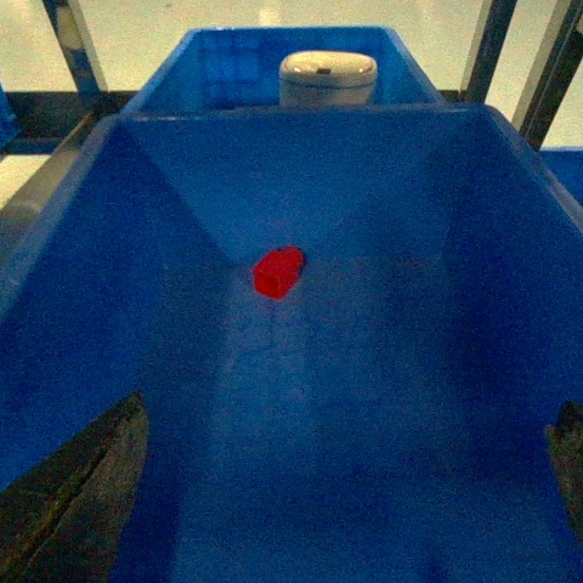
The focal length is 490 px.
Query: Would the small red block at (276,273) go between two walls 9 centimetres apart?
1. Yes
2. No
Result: 1
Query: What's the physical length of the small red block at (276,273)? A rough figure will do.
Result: 6 centimetres
